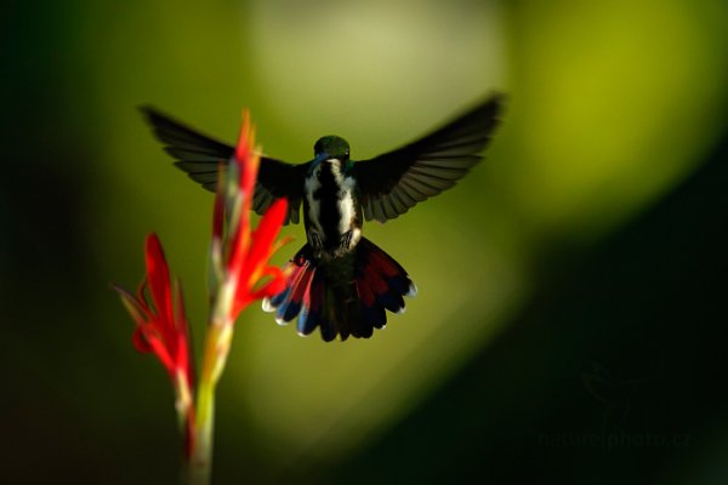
Prompt: Between the spot at pixel column 357, row 267 and the red flower near column 239, row 238, which is further from where the shot was taken?
Response: The spot at pixel column 357, row 267, by depth.

Prompt: Give an estimate of the distance between the red flower near column 239, row 238 and the spot at pixel column 185, row 352. [centimeters]
Response: Approximately 4.2 cm.

Prompt: Quick check: how far is the spot at pixel column 158, row 270 from the spot at pixel column 225, row 308 (centimeters)?
Response: Looks like 3.1 cm.

Prompt: What's the camera's distance to the spot at pixel column 185, row 352 (centimeters)?
Response: It's 44.9 cm away.

